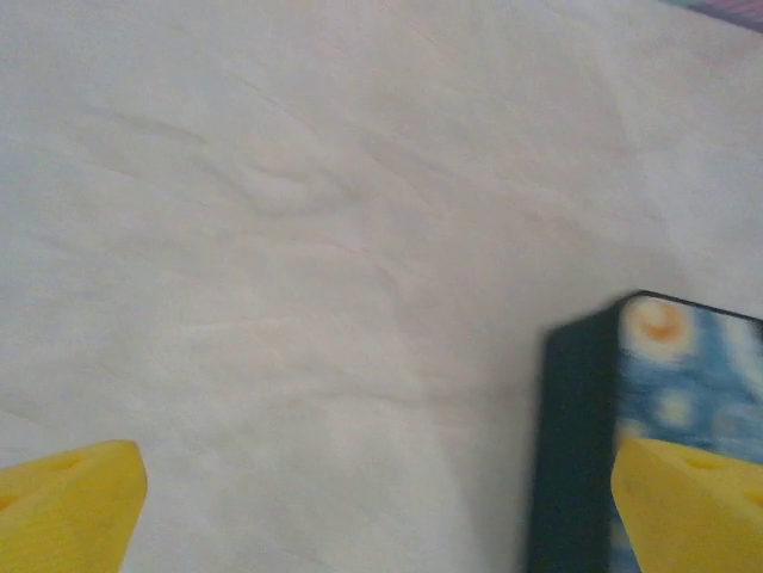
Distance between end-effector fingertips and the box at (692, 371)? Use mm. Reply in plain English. Measured from the fingertips, the box at (692, 371) is 172 mm away.
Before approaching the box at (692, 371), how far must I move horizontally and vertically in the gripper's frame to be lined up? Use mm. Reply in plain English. To line the gripper up with the box at (692, 371) in its own frame, it should move 136 mm to the right and 47 mm down.
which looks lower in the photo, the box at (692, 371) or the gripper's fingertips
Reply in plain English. In the photo, the gripper's fingertips appear lower than the box at (692, 371).
